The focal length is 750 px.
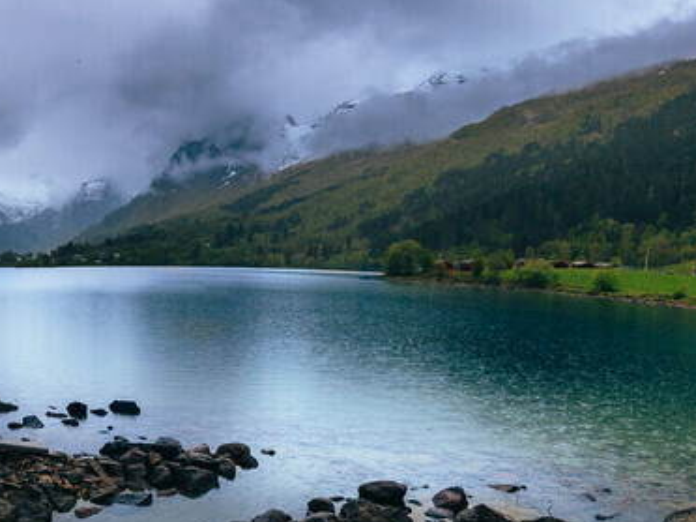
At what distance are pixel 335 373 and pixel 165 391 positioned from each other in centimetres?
1598

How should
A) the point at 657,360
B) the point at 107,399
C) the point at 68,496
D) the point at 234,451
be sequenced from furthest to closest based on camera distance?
the point at 657,360
the point at 107,399
the point at 234,451
the point at 68,496

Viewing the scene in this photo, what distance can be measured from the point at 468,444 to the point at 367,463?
7220mm

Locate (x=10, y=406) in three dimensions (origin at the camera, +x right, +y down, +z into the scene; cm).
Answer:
(-2001, 887, 4099)

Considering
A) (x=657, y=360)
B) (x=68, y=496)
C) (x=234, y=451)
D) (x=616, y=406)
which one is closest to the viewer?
(x=68, y=496)

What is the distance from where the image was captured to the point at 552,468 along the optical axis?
37.2m

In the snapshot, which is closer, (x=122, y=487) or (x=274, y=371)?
(x=122, y=487)

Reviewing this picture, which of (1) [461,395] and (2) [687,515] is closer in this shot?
(2) [687,515]

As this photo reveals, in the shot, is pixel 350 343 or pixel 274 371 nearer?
pixel 274 371

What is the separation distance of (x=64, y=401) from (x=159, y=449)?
15.8 m

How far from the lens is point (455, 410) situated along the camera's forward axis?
4988 centimetres

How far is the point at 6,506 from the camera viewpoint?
22.4 metres

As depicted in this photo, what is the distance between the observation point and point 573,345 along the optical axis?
8983cm

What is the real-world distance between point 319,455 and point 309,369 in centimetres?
2650

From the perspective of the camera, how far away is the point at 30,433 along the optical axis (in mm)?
35493

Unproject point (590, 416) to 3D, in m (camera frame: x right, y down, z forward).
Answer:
(13.16, 9.26, 50.82)

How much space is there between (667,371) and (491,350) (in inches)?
563

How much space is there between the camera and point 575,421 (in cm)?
4866

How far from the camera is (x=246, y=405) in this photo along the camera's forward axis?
155 feet

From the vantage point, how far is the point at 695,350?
89879 mm

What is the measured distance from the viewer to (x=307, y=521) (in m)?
24.7

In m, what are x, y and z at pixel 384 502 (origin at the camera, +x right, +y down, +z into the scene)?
(0.90, 8.68, 28.42)

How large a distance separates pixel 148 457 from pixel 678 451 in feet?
86.3
